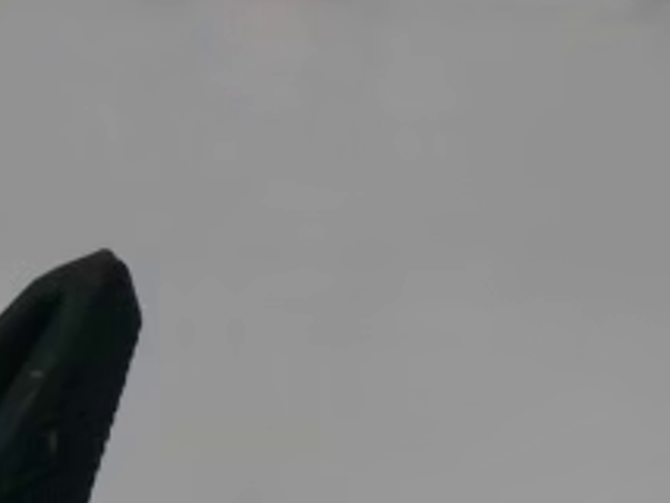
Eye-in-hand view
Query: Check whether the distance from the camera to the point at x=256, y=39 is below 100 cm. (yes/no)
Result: yes
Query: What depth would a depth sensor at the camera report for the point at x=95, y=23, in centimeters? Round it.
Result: 47 cm
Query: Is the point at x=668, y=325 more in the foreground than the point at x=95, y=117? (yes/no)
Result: yes
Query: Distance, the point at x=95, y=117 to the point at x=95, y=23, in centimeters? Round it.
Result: 8 cm
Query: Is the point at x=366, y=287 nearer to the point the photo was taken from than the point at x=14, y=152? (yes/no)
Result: yes
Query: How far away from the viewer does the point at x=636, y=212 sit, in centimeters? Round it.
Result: 36 cm
